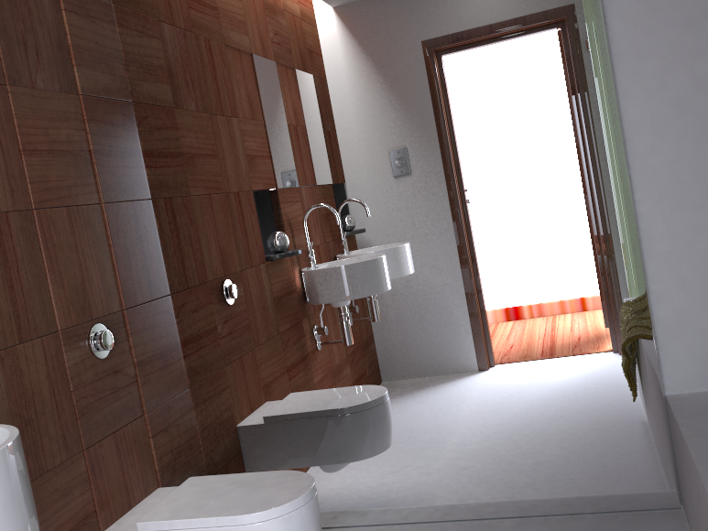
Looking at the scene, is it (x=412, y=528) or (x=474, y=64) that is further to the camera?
(x=412, y=528)

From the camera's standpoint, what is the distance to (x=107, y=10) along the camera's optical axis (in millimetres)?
2526

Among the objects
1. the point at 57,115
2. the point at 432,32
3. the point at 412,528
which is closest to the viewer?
the point at 57,115

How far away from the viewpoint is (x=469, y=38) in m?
2.31

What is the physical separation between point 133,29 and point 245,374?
45.7 inches

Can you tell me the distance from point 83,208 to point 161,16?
703 mm

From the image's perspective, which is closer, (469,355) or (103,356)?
(103,356)

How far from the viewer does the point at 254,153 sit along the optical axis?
251 cm

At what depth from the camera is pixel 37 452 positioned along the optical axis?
190 centimetres

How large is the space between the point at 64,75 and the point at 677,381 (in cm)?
191

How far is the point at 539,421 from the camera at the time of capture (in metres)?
2.39

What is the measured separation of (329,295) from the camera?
98.5 inches

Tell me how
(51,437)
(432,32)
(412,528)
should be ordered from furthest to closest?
(412,528) → (432,32) → (51,437)

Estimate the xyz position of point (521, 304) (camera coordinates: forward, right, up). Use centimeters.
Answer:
(236, 48, -11)

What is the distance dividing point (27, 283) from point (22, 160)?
1.04 feet

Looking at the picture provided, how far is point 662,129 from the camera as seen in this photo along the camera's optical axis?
224 centimetres

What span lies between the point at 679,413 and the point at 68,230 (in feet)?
5.50

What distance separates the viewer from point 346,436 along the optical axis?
8.35 ft

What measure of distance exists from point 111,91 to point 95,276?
0.61 m

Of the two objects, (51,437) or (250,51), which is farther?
(250,51)

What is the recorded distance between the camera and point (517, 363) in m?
2.39

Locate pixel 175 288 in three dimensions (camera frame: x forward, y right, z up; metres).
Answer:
(2.63, -0.58, -0.08)

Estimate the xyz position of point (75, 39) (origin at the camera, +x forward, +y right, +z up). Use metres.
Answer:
(2.32, -0.81, 0.66)
